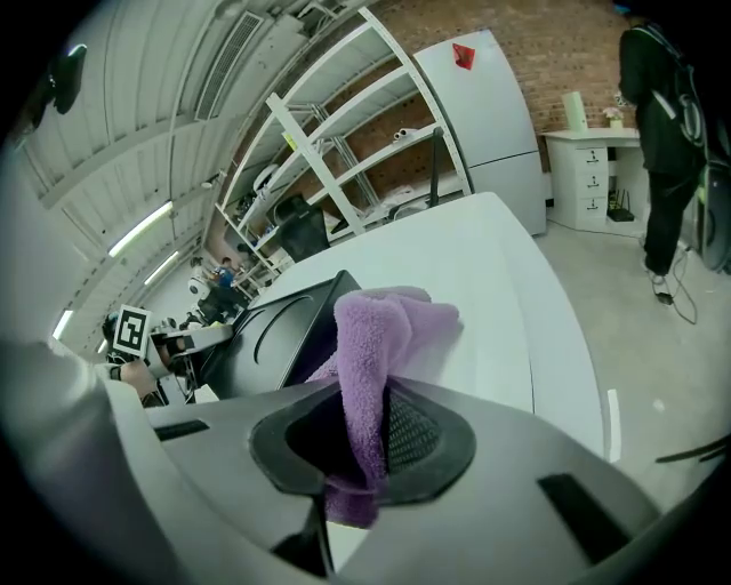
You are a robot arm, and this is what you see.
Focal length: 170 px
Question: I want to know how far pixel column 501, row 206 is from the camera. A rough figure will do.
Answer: Around 0.24m

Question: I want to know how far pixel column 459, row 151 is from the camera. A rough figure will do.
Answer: Around 0.88m

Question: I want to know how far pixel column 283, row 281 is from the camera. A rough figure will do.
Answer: Around 0.60m

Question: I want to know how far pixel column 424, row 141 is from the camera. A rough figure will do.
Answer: Around 1.30m

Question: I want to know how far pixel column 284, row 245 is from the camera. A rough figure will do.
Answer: Around 1.17m

